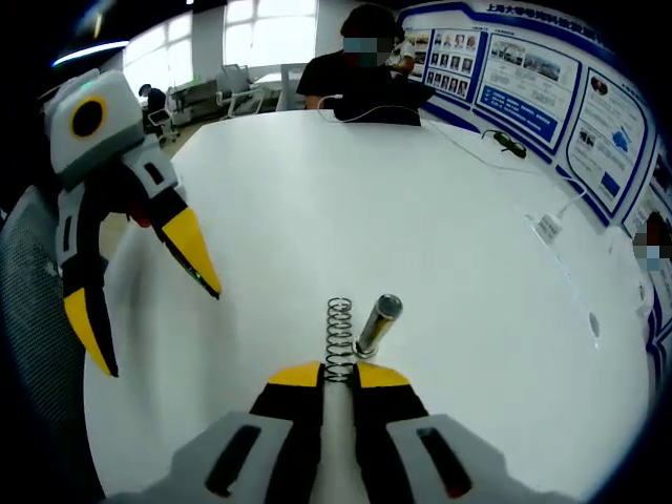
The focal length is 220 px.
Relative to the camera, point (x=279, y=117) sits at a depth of 43.2 centimetres.
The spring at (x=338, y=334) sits 13.3 centimetres from the camera.
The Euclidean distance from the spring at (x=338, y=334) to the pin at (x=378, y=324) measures 5.1 centimetres.
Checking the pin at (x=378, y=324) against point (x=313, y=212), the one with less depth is the pin at (x=378, y=324).
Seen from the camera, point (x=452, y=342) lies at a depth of 13.3 centimetres.
